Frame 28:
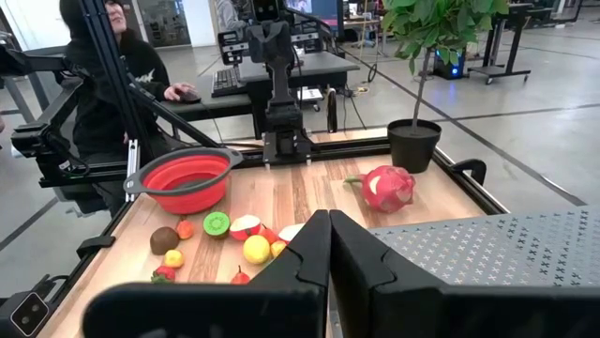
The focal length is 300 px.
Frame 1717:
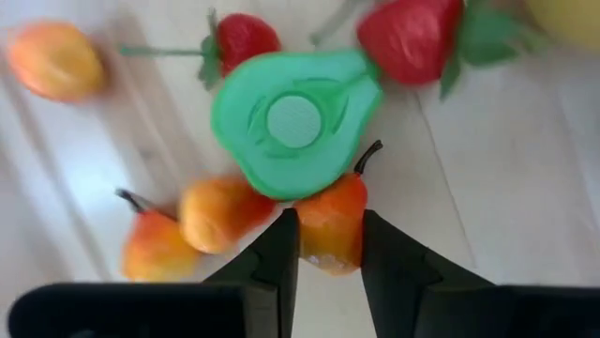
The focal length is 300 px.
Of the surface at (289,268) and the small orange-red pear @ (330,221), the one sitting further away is the small orange-red pear @ (330,221).
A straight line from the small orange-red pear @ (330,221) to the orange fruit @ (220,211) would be 4.1 centimeters long.
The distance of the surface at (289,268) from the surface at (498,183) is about 8.9 centimeters.
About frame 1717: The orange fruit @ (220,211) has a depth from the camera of 11.1 centimeters.
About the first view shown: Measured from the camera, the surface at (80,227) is 198.3 centimeters away.
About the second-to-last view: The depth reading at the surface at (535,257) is 29.0 centimeters.
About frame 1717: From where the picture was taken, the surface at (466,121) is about 11.2 centimeters away.
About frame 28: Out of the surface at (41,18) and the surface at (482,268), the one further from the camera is the surface at (41,18).
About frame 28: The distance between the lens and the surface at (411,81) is 451.8 centimeters.
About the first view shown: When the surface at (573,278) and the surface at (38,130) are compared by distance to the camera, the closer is the surface at (573,278).
